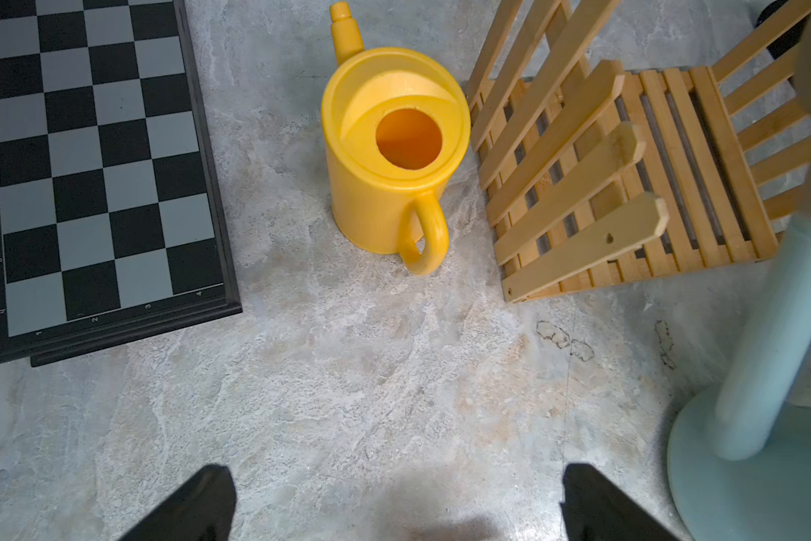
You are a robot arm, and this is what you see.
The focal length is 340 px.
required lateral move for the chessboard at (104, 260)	left
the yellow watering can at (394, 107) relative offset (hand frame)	0 cm to the left, 8 cm up, 18 cm forward
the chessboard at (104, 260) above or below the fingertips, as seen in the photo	above
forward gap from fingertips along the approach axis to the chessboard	17 cm
